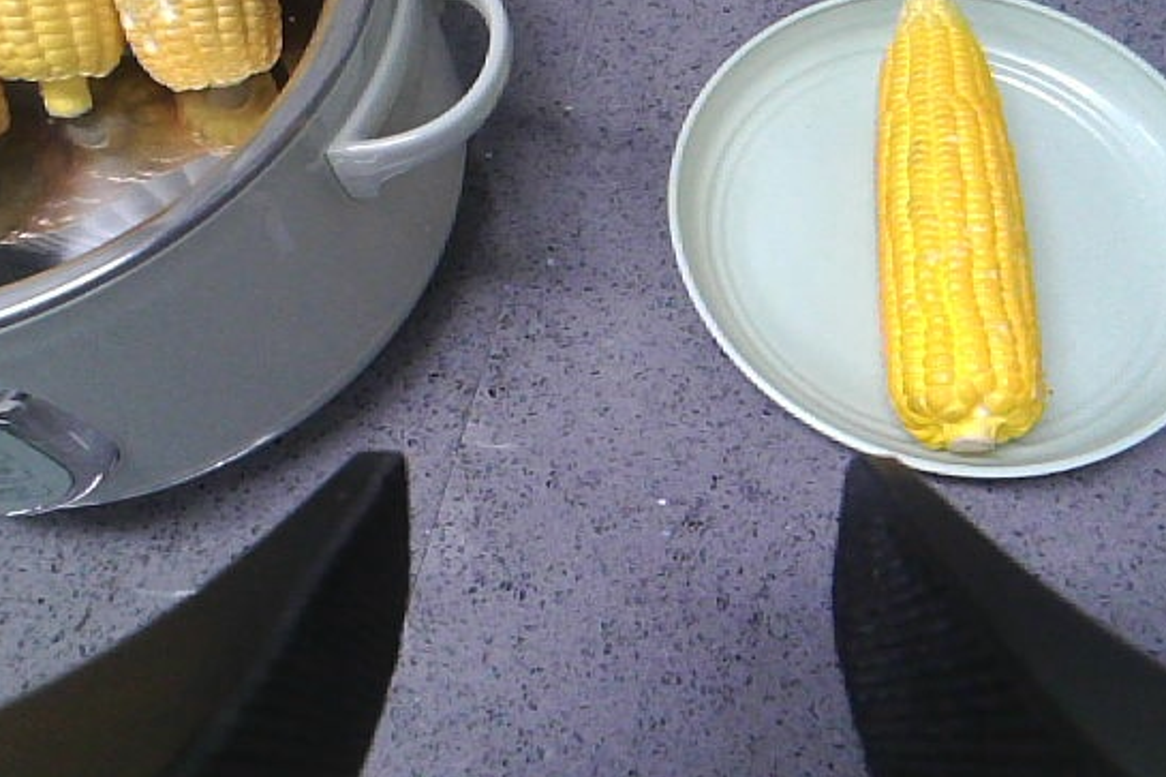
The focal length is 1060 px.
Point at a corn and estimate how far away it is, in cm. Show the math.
Location: (957, 290)
Edge pixels: (878, 220), (1021, 206)
Span in the image = √((1021 − 878)² + (220 − 206)²) = 144 px
Physical span ≈ 4.5 cm
Distance from the camera = focal length × physical span ÷ span in the image = 1060 × 4.5 ÷ 144 = 33.1 cm
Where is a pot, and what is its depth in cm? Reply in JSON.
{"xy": [120, 364], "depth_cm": 27.1}
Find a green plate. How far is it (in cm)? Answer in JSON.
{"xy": [1137, 223], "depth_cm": 38.2}
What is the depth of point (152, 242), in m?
0.25
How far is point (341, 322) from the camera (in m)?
0.32
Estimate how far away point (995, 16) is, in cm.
41.7
